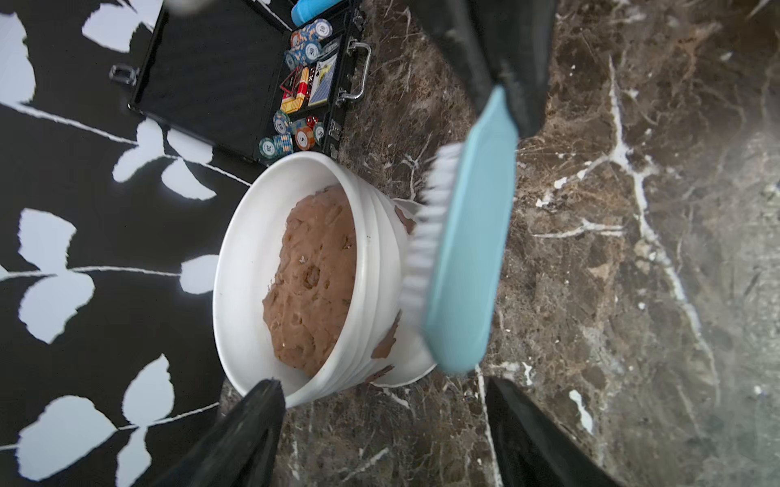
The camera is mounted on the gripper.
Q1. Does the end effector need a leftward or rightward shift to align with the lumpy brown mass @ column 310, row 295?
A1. left

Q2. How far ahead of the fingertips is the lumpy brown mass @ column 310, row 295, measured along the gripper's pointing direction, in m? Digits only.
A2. 0.158

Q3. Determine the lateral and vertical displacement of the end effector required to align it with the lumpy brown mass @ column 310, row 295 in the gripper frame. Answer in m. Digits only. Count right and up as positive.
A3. -0.074, -0.086

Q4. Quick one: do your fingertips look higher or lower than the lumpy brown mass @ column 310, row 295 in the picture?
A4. lower

